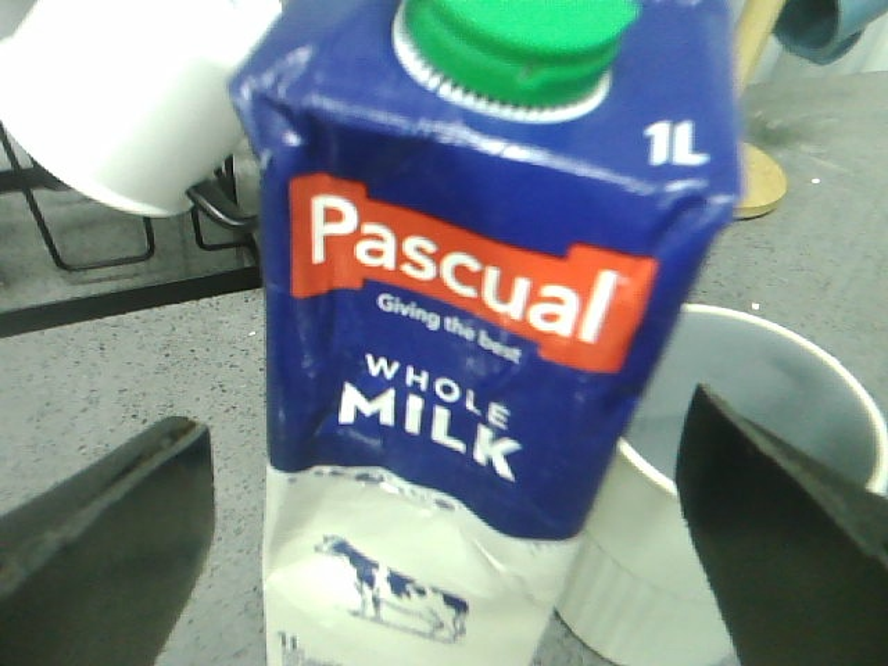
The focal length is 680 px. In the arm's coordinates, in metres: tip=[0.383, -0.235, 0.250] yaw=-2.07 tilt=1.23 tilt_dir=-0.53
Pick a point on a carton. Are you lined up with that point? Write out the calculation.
Carton: at (473, 346)
Going straight down, the gripper lands at: (412, 635)
Offset right in the image: about 0.001 m
Offset up in the image: about 0.007 m
Image right, in the arm's axes = (cos(yaw), sin(yaw)) = (cos(-2.07), sin(-2.07)) = (-0.479, -0.878)
Image up, in the arm's axes = (-sin(yaw), cos(yaw)) = (0.878, -0.479)
Move = offset right * image right + offset up * image up = 0.001 * (-0.479, -0.878) + 0.007 * (0.878, -0.479) = (0.006, -0.004) m
New position = tip + move = (0.383, -0.235) + (0.006, -0.004) = (0.389, -0.239) m
Length of the move = sqrt(0.006^2 + (-0.004)^2) = 0.007 m
Lined up (within 0.02 m)? 0.007 < 0.02, so yes
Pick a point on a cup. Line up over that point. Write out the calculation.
Cup: at (641, 569)
Going straight down, the gripper lands at: (412, 635)
Offset right in the image: about 0.065 m
Offset up in the image: about 0.032 m
Image right, in the arm's axes = (cos(yaw), sin(yaw)) = (cos(-2.07), sin(-2.07)) = (-0.479, -0.878)
Image up, in the arm's axes = (-sin(yaw), cos(yaw)) = (0.878, -0.479)
Move = offset right * image right + offset up * image up = 0.065 * (-0.479, -0.878) + 0.032 * (0.878, -0.479) = (-0.003, -0.072) m
New position = tip + move = (0.383, -0.235) + (-0.003, -0.072) = (0.380, -0.307) m
Length of the move = sqrt((-0.003)^2 + (-0.072)^2) = 0.072 m
Lined up to begin with (within 0.02 m)? 0.072 >= 0.02, so no
